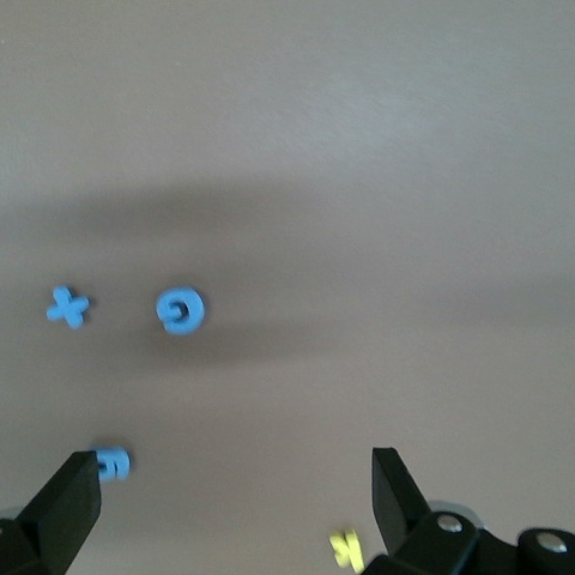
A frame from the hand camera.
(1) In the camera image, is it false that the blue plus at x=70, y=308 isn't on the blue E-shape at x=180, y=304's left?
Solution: yes
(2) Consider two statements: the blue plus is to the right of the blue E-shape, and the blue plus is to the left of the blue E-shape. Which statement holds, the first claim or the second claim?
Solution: the second claim
